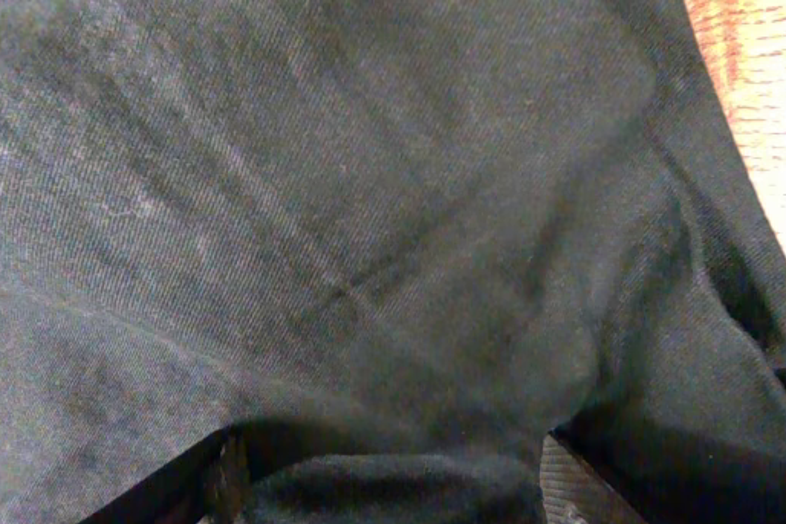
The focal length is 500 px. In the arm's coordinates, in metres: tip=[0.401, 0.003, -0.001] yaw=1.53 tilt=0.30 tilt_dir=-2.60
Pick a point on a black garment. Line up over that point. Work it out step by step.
Black garment: pixel (373, 220)
Where the gripper would land: (394, 451)
Gap right in the image ≈ -0.003 m
Gap up in the image ≈ 0.045 m
Image right, in the arm's axes = (cos(yaw), sin(yaw)) = (cos(1.53), sin(1.53)) = (0.041, 0.999)
Image up, in the arm's axes = (-sin(yaw), cos(yaw)) = (-0.999, 0.041)
Move = gap right × image right + gap up × image up = -0.003 × (0.041, 0.999) + 0.045 × (-0.999, 0.041) = (-0.045, -0.001) m
New position = tip + move = (0.401, 0.003) + (-0.045, -0.001) = (0.356, 0.002) m
Length of the move = √((-0.045)² + (-0.001)²) = 0.045 m
Lined up to begin with (within 0.02 m)? 0.045 ≥ 0.02, so no
